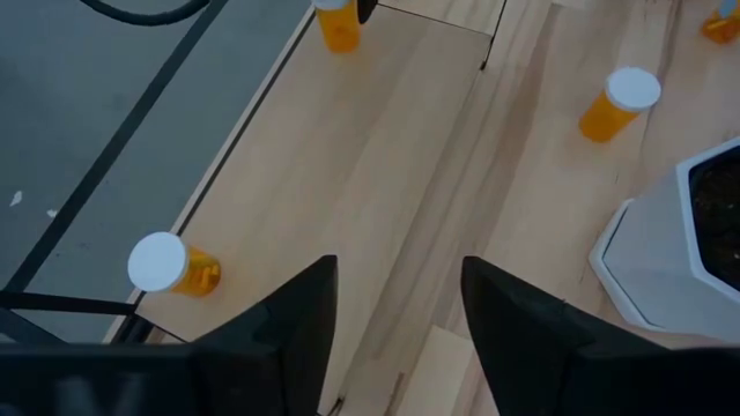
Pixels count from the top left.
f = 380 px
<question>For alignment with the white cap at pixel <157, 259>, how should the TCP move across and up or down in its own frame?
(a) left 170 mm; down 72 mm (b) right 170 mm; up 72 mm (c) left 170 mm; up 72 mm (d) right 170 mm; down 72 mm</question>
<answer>a</answer>
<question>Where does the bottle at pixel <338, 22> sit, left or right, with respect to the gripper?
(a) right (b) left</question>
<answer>b</answer>
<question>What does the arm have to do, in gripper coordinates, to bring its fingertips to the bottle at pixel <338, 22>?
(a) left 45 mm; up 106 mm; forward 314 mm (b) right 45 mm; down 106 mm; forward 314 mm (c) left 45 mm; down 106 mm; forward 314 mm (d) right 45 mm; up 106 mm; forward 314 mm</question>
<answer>a</answer>
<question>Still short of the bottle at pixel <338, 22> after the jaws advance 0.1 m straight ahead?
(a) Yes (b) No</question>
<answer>a</answer>
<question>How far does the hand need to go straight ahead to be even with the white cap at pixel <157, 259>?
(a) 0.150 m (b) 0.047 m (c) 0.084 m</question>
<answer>a</answer>
